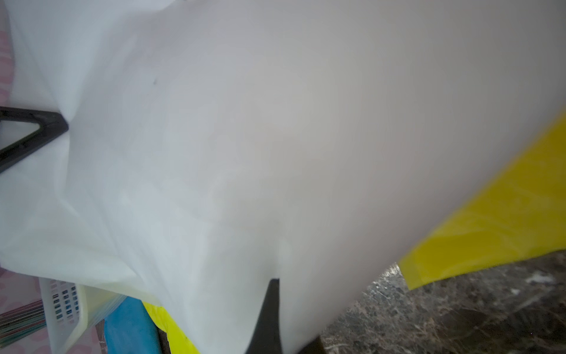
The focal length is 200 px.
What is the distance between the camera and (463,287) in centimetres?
16.1

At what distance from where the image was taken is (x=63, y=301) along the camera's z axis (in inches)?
19.30

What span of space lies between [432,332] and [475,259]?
0.259ft

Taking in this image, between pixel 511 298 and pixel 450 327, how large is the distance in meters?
0.05

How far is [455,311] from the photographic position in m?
0.16

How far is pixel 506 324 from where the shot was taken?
149 mm

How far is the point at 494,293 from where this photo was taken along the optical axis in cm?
15.2

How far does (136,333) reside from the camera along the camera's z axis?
39.9 cm

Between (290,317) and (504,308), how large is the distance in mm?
183

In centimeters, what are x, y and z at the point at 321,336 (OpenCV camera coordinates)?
(4.7, 17.0, 22.7)

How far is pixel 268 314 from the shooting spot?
7.1 cm

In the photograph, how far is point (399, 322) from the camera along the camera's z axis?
0.608ft

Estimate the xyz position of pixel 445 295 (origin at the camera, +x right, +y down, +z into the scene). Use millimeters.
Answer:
(139, 93, 167)

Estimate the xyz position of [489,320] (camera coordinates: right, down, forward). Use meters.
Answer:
(0.163, 0.104, 0.154)

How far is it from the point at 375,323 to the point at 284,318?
0.579 feet

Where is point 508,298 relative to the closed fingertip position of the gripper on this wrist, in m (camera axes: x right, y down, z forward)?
(0.170, 0.033, 0.053)

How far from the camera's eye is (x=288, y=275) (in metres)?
0.12

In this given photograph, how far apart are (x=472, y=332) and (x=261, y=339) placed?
201mm
